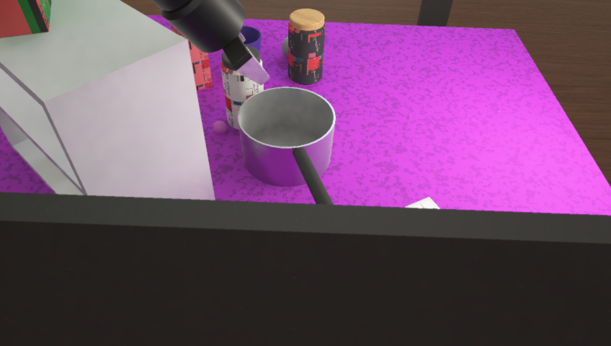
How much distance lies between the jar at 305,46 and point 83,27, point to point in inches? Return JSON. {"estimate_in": 18.6}
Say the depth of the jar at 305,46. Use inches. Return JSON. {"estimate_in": 37.0}
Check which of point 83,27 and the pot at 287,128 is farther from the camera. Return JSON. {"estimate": "pot at 287,128"}
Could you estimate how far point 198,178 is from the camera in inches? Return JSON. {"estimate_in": 27.6}
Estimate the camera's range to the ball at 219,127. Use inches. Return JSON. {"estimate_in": 34.2}
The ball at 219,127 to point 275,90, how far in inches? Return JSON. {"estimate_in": 5.2}
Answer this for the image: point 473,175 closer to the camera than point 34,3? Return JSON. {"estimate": false}
